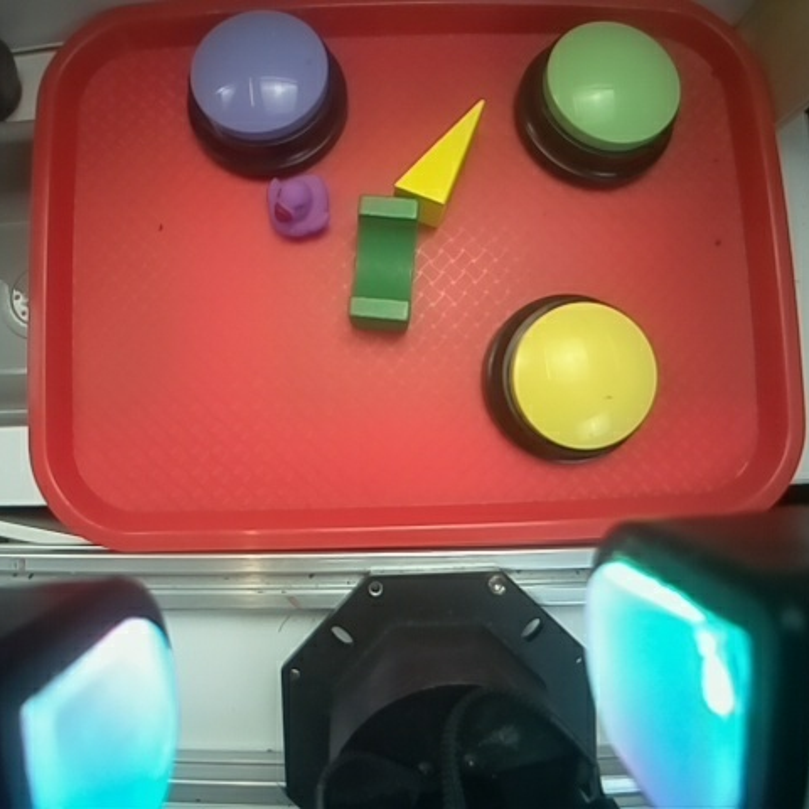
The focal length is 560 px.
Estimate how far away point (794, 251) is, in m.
0.318
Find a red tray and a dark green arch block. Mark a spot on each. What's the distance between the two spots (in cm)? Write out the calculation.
Red tray: pixel (110, 489), depth: about 30.1 cm
Dark green arch block: pixel (381, 257), depth: about 28.3 cm
Offset in the image plane: about 19.2 cm
Depth offset = 30.1 - 28.3 = 1.8 cm
Straight-line distance = sqrt(offset in the image plane^2 + depth offset^2) = sqrt(19.2^2 + 1.8^2) = 19.3 cm
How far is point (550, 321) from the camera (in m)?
0.271
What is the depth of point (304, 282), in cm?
30.0
